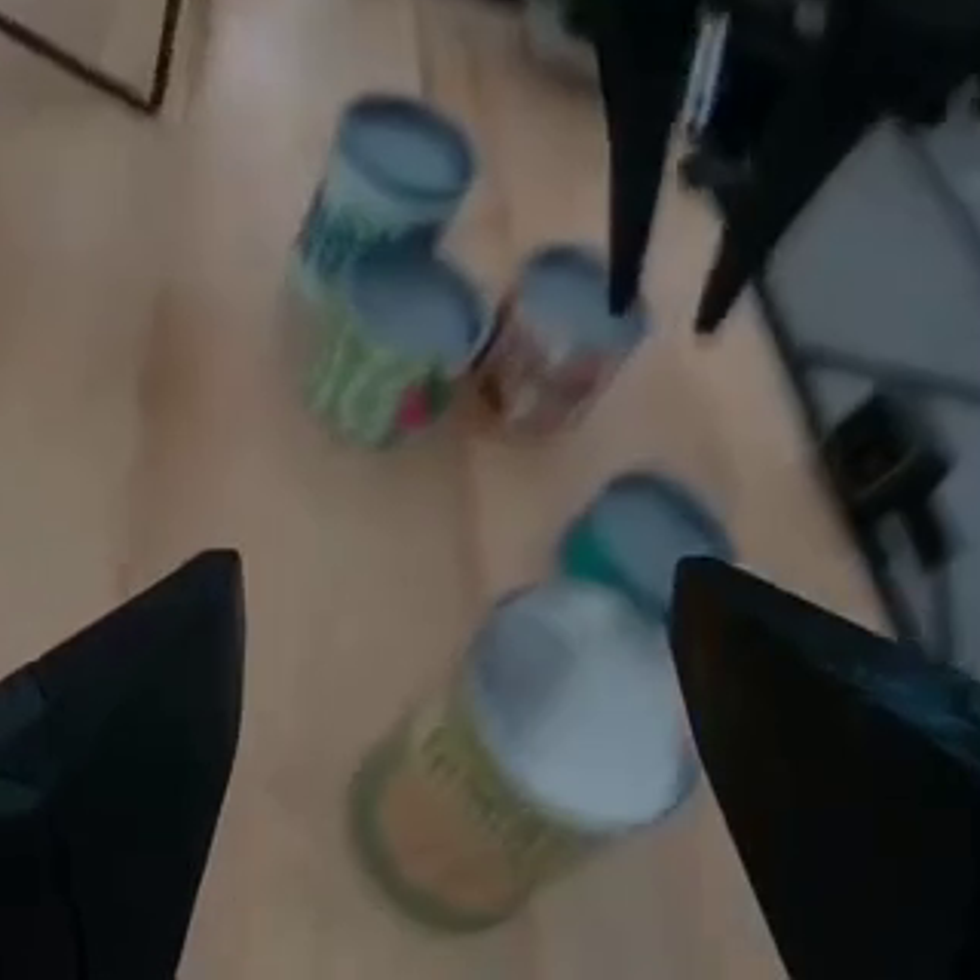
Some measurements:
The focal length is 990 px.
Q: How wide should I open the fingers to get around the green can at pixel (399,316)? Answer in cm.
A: 8.2
